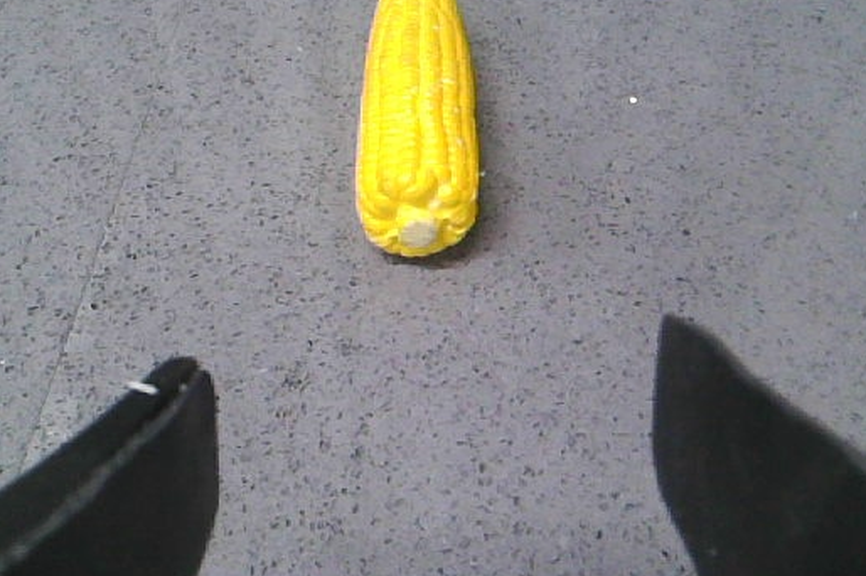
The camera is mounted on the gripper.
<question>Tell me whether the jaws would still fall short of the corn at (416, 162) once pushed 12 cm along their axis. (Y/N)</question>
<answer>Y</answer>
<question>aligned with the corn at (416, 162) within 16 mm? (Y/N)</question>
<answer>N</answer>
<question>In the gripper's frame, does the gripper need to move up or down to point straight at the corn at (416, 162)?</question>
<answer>down</answer>
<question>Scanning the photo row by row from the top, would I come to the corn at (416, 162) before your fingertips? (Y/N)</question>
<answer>Y</answer>
